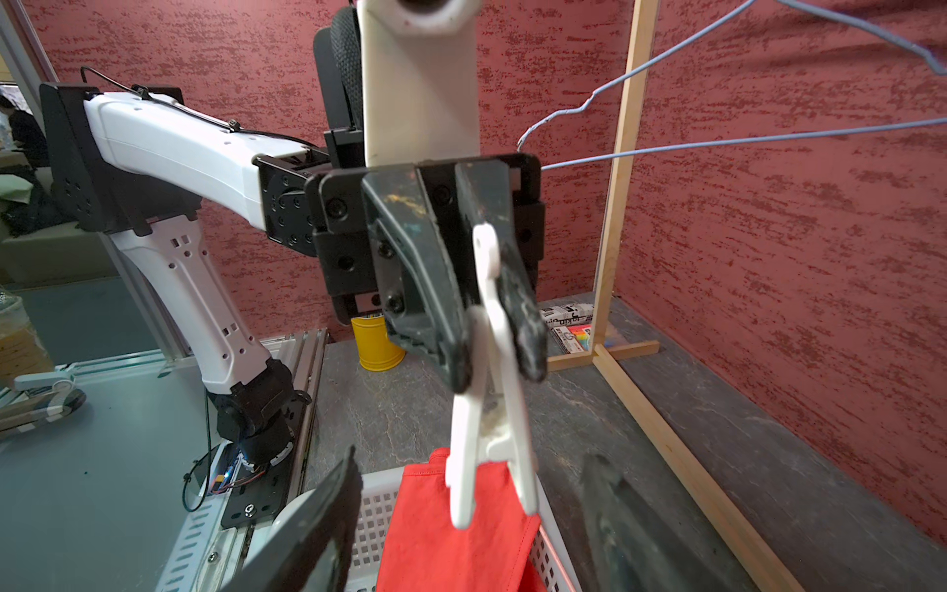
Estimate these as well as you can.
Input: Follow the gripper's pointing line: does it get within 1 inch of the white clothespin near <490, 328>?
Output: No.
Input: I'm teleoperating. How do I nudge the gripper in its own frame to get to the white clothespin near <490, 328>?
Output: Right: 5 mm, up: 43 mm and forward: 7 mm.
